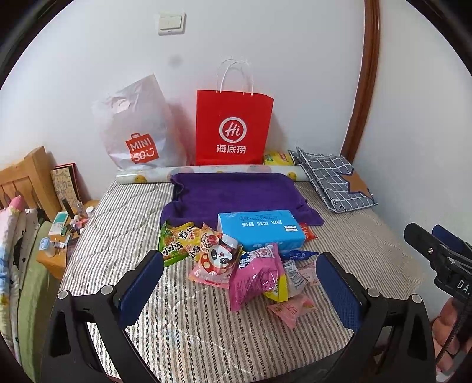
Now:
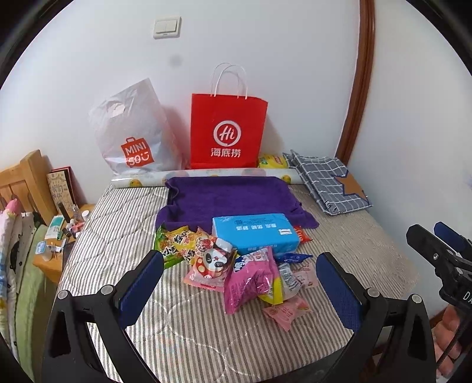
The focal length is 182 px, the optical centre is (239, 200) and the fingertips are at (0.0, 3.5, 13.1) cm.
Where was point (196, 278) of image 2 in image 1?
[201, 274]
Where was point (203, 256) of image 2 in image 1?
[208, 252]
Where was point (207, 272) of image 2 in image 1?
[212, 268]
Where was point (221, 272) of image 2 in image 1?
[226, 269]
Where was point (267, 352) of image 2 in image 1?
[271, 350]
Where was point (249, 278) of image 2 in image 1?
[255, 275]
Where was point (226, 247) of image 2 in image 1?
[232, 244]
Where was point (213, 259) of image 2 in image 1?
[218, 255]
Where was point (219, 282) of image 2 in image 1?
[224, 279]
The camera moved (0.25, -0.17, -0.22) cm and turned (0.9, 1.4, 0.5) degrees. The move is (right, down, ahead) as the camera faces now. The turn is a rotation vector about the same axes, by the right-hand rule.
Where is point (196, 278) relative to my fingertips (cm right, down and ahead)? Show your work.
In image 1: (201, 274)
Lens distortion: small
Corrected for the turn = (201, 274) rotated by (-0.9, -1.4, -0.5) degrees = (197, 278)
Disparity in x = 197 - 196 = 1 px, too small to triangulate
Depth by eye ≈ 26.1 cm
Right of the camera ≈ -6.8 cm
Down from the camera ≈ 12.2 cm
Offset = (right, down, depth) - fingertips = (-6.8, 12.2, 26.1) - (0.0, 3.5, 13.1) = (-6.8, 8.7, 13.0) cm
If I closed now, would that point be between the fingertips? no
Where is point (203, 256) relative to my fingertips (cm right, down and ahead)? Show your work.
In image 1: (208, 252)
Lens distortion: small
Corrected for the turn = (208, 252) rotated by (-0.9, -1.4, -0.5) degrees = (204, 256)
Disparity in x = 204 - 203 = 1 px, too small to triangulate
Depth by eye ≈ 25.3 cm
Right of the camera ≈ -5.3 cm
Down from the camera ≈ 8.1 cm
Offset = (right, down, depth) - fingertips = (-5.3, 8.1, 25.3) - (0.0, 3.5, 13.1) = (-5.3, 4.6, 12.2) cm
If I closed now, would that point be between the fingertips? no
